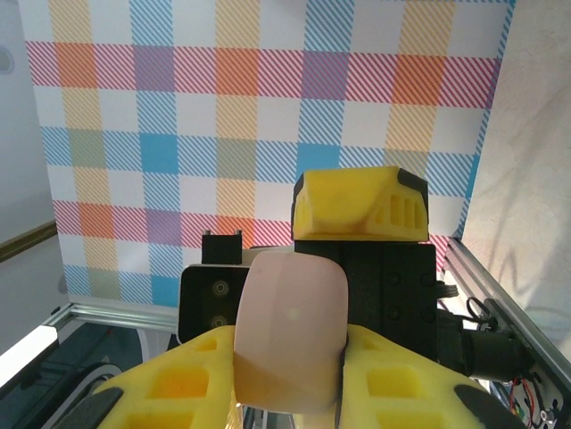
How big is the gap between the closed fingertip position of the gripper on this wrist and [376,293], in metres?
0.087

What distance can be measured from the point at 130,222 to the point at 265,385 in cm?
84.4

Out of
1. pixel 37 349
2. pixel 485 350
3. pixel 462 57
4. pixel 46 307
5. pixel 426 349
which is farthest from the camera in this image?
pixel 46 307

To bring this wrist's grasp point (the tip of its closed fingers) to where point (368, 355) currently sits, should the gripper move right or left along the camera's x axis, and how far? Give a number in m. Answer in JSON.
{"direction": "right", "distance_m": 0.017}

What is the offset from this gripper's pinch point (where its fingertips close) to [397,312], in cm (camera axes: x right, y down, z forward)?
(5.4, 1.1, 7.4)

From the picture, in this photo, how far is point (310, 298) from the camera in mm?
80

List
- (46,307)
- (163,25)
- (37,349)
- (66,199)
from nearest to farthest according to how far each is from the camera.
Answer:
1. (163,25)
2. (37,349)
3. (66,199)
4. (46,307)

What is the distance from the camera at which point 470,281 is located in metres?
0.623

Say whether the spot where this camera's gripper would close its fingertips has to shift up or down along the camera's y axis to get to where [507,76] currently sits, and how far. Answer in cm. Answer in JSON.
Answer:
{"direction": "up", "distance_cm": 25.8}

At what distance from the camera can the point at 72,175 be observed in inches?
32.43

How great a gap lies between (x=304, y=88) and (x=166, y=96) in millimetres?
290

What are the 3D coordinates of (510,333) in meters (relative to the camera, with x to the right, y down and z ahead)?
(0.306, 0.157, 0.463)

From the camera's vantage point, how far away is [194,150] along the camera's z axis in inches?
29.91

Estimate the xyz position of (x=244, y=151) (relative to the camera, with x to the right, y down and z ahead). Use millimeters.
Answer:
(-79, -136, 745)

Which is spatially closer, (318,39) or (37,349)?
(318,39)

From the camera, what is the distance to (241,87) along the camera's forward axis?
0.704 m

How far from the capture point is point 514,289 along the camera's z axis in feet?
1.586

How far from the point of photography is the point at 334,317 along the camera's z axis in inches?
3.12

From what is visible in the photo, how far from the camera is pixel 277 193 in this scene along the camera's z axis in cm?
76.3

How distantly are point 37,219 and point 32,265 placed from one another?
11.83 inches

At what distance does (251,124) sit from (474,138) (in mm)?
441

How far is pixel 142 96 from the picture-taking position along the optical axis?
2.421 feet

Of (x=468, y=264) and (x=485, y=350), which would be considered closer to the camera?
(x=485, y=350)

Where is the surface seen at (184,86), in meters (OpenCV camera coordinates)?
(-0.200, -0.266, 0.719)

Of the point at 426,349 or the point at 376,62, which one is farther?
the point at 376,62

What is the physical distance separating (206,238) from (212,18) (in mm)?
623

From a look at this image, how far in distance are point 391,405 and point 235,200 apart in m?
0.738
